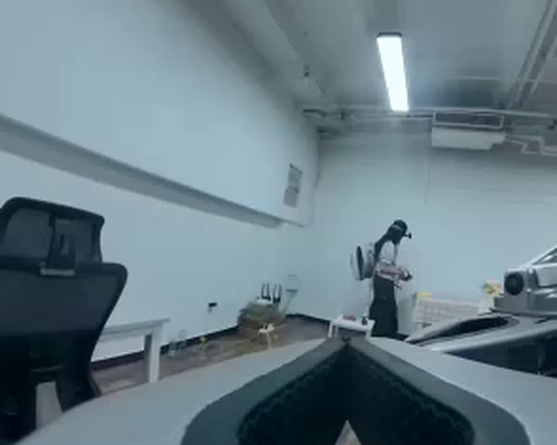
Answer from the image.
### What is the depth value of the point at (133, 82)?
A. 3.80m B. 1.73m C. 0.79m
B

### What depth would a depth sensor at the camera report for the point at (76, 211)?
A. 0.74m B. 1.39m
A

### What's the camera depth reading for the point at (71, 152)?
A. 4.15m B. 1.56m C. 6.75m D. 2.55m
B

### Work out how far the point at (300, 252) is from the camera's viewpoint.
A. 4.29m B. 31.88m C. 8.38m D. 16.34m
A

